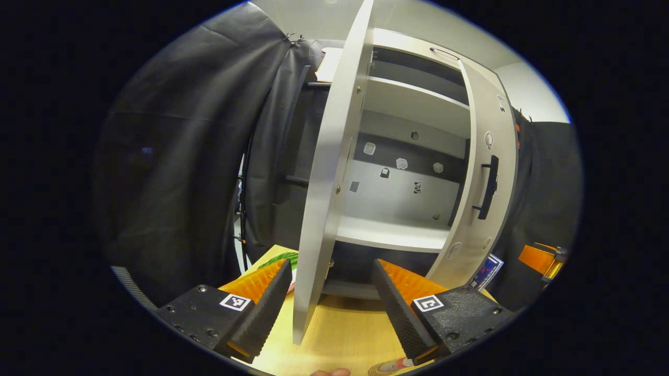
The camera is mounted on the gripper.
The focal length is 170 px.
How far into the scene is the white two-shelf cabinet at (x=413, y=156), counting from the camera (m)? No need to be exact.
0.61 meters.
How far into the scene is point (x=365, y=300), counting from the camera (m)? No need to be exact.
0.50 meters.
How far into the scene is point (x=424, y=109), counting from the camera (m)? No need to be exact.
0.45 meters.
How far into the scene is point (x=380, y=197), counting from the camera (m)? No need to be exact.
0.64 meters.
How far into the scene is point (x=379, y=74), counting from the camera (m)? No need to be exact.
0.51 meters.
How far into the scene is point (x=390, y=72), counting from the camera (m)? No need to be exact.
0.48 meters.
